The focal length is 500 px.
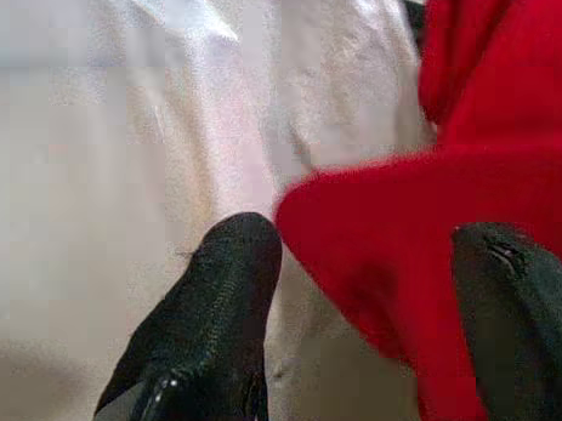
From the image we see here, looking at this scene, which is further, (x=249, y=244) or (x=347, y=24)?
(x=347, y=24)

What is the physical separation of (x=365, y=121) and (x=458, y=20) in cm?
8.9

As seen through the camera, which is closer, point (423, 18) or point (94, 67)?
point (94, 67)

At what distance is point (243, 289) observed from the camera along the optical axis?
0.07m

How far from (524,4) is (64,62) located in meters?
0.24

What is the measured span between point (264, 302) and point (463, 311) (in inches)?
1.48

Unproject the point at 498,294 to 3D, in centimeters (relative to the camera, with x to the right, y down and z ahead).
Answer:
(3.3, 1.3, 7.3)

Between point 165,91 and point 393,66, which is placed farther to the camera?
point 393,66

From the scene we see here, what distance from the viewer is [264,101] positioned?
13.38 inches

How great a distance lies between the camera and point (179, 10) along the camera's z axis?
0.20 metres

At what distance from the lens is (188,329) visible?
0.07 meters

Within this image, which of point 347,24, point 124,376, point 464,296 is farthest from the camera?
point 347,24

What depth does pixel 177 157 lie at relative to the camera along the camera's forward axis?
24.9 cm

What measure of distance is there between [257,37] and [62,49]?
126 mm

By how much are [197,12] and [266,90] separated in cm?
13.5

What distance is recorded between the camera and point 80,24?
0.20m

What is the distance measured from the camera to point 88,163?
0.26 m

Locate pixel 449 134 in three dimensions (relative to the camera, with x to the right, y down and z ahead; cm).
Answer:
(10.0, -4.5, 28.7)

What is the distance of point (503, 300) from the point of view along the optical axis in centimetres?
7.1

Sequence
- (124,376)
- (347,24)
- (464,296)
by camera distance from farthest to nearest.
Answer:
(347,24) > (464,296) > (124,376)

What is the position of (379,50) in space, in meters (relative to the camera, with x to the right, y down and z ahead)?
(0.062, -0.100, 0.305)

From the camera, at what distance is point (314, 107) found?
13.64 inches

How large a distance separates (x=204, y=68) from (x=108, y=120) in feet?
0.19
